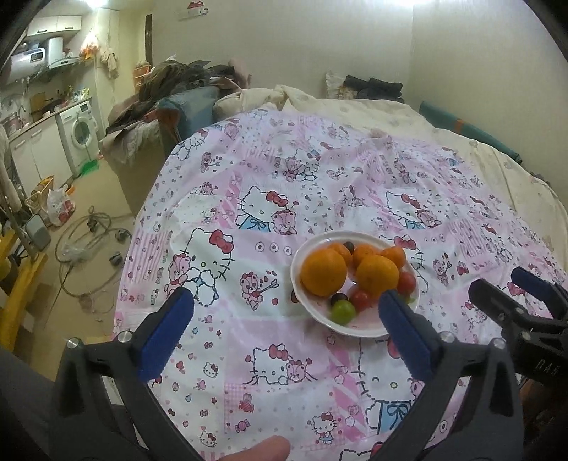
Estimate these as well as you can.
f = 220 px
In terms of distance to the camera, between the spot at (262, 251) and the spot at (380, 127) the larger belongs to the spot at (380, 127).
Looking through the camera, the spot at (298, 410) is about 6.6 in away.
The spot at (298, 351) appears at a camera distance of 9.0 in.
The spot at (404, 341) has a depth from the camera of 2.8 in.
